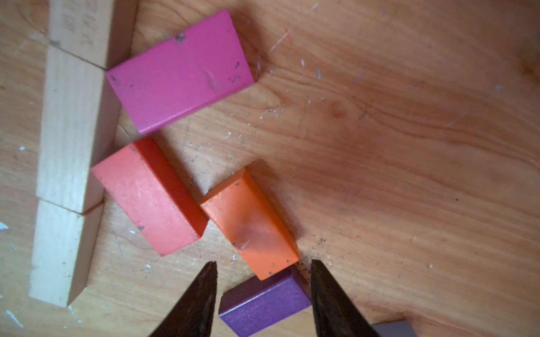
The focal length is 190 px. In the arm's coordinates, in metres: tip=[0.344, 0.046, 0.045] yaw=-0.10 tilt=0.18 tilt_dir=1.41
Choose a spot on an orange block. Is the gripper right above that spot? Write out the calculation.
Orange block: at (248, 222)
Going straight down, the gripper lands at: (265, 246)
Gap right in the image ≈ -0.010 m
Gap up in the image ≈ 0.016 m
Image right, in the arm's axes = (cos(yaw), sin(yaw)) = (cos(-0.10), sin(-0.10)) = (0.995, -0.100)
Image up, in the arm's axes = (-sin(yaw), cos(yaw)) = (0.100, 0.995)
Move = gap right · image right + gap up · image up = -0.010 · (0.995, -0.100) + 0.016 · (0.100, 0.995) = (-0.008, 0.017) m
Goal = tip + move = (0.344, 0.046) + (-0.008, 0.017) = (0.336, 0.063) m
Length of the move = √((-0.008)² + 0.017²) = 0.019 m
Lined up (within 0.02 m)? 0.019 < 0.02, so yes
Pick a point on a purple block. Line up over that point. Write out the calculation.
Purple block: at (263, 303)
Going straight down, the gripper lands at: (265, 246)
Gap right in the image ≈ -0.001 m
Gap up in the image ≈ -0.043 m
Image right, in the arm's axes = (cos(yaw), sin(yaw)) = (cos(-0.10), sin(-0.10)) = (0.995, -0.100)
Image up, in the arm's axes = (-sin(yaw), cos(yaw)) = (0.100, 0.995)
Move = gap right · image right + gap up · image up = -0.001 · (0.995, -0.100) + (-0.043) · (0.100, 0.995) = (-0.005, -0.043) m
Goal = tip + move = (0.344, 0.046) + (-0.005, -0.043) = (0.339, 0.003) m
Length of the move = √((-0.005)² + (-0.043)²) = 0.043 m
Lined up to begin with (within 0.02 m)? 0.043 ≥ 0.02, so no
